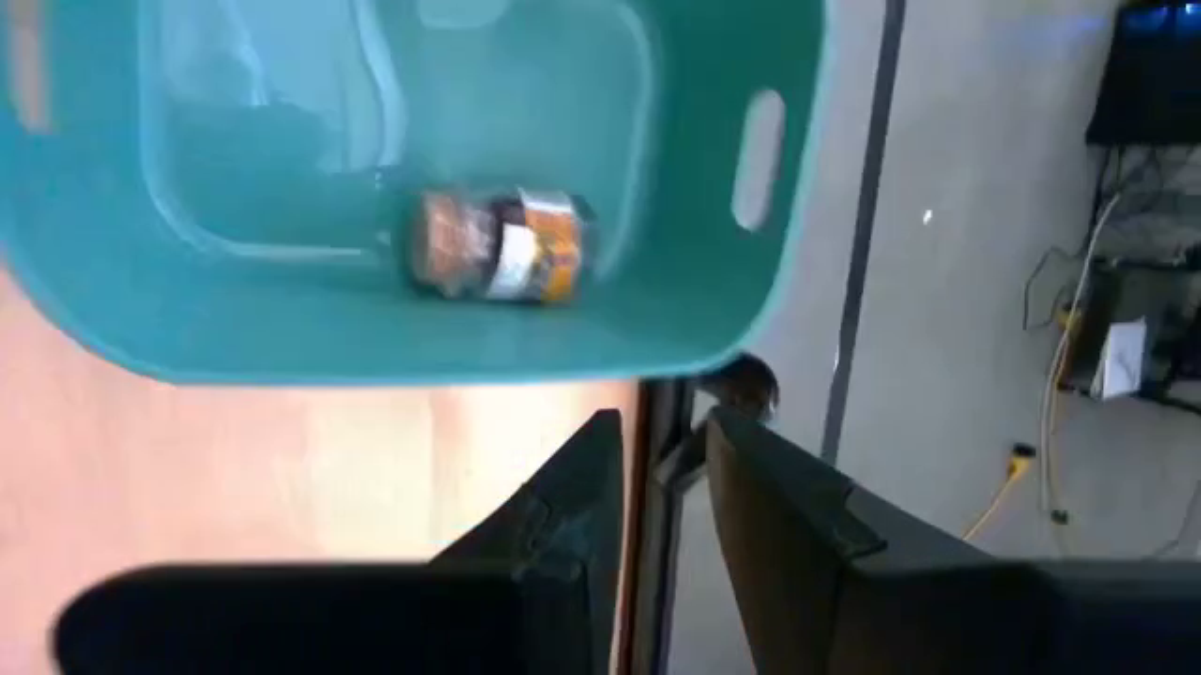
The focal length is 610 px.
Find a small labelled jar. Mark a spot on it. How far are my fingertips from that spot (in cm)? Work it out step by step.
Where the fingertips would meet: at (652, 441), depth ≈ 10.9 cm
Small labelled jar: at (501, 252), depth ≈ 20.2 cm
Forward = object depth − fingertip depth = 20.2 − 10.9 = 9.3 cm
Right of the fingertips ≈ -4.1 cm
Down from the fingertips ≈ -4.7 cm
Straight-line distance = √(forward² + right² + down²) = √(9.3² + (-4.1)² + (-4.7)²) = 11.2 cm
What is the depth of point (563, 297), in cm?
22.4
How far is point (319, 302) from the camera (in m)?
0.182
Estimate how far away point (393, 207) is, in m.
0.219
